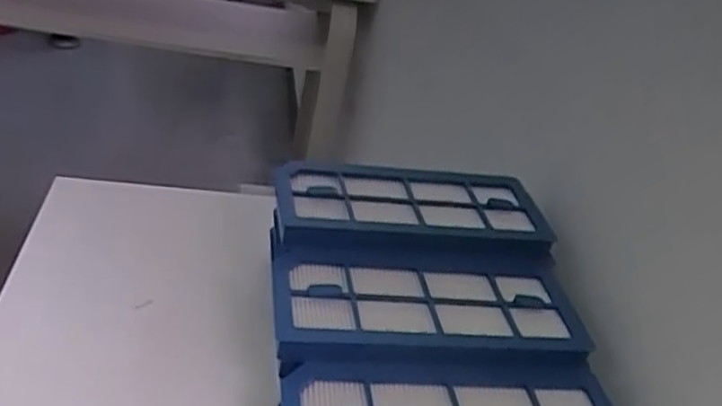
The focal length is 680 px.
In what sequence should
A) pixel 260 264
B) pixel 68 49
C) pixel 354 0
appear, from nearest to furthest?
1. pixel 260 264
2. pixel 354 0
3. pixel 68 49

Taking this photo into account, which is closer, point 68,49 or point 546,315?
point 546,315

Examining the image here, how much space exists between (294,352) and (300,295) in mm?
41

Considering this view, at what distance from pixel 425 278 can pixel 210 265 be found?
0.17 m

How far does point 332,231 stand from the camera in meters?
0.46

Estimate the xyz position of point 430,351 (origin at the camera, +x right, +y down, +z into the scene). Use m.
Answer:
(0.043, 0.091, 0.416)

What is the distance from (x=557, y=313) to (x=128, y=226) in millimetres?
326

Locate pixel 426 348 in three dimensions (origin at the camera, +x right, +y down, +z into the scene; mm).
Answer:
(40, 88, 414)

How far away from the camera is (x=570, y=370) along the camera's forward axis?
17.05 inches

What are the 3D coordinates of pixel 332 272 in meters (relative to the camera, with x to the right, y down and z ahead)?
(-0.019, 0.048, 0.464)

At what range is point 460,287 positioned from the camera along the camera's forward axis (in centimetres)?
48.5

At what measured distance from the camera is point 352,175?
530 mm

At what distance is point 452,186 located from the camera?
0.55 m

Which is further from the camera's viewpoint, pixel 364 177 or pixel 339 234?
pixel 364 177

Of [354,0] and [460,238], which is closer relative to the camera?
[460,238]

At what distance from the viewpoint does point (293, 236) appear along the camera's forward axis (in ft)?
1.48

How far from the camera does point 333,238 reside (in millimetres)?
460

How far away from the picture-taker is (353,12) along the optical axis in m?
1.31

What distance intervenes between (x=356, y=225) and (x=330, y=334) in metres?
0.09

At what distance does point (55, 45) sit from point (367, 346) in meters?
2.52

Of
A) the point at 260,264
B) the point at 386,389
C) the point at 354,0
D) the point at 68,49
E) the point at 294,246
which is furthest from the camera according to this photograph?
the point at 68,49

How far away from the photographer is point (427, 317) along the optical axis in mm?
448

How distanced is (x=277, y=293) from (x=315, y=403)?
0.08 m
